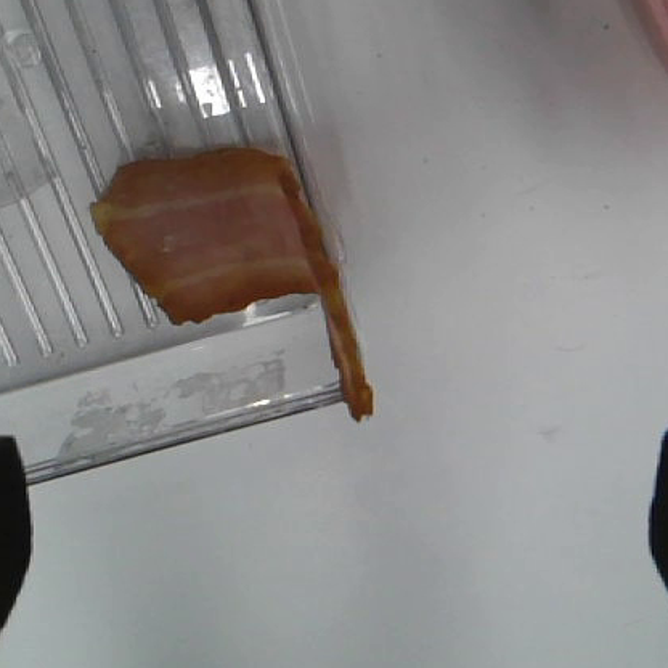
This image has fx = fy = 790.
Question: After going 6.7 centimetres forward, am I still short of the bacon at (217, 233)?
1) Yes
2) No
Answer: 1

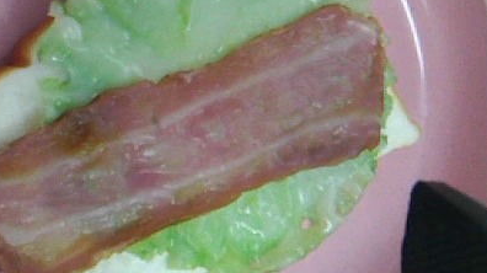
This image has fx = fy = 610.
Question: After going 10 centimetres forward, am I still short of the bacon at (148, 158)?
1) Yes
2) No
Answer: 2

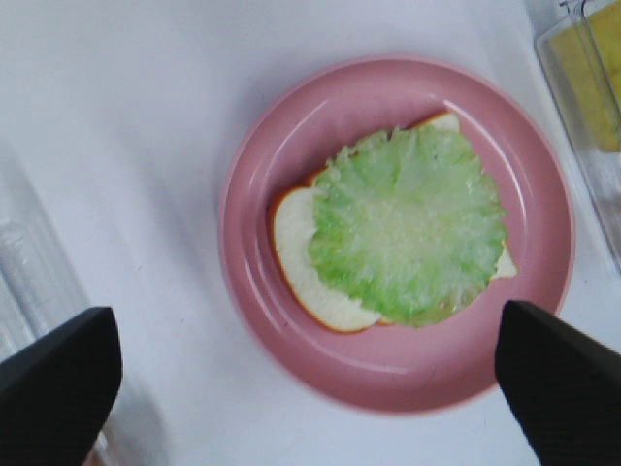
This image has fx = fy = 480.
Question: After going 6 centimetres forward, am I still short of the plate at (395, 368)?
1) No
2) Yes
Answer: 2

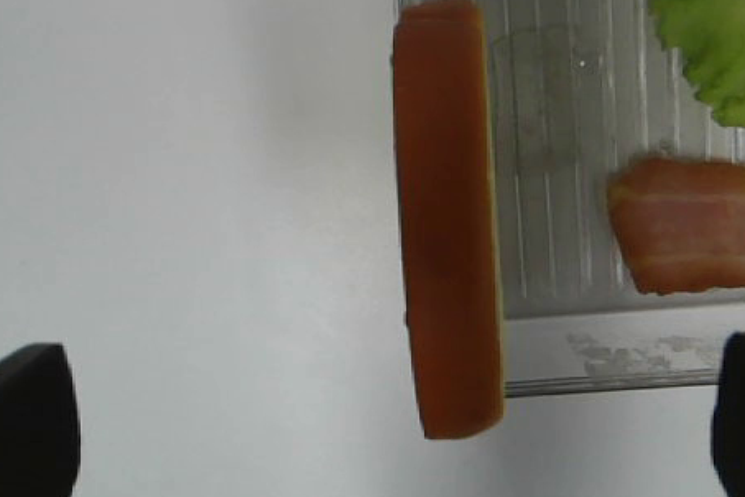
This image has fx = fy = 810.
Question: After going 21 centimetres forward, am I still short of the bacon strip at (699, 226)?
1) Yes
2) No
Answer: 2

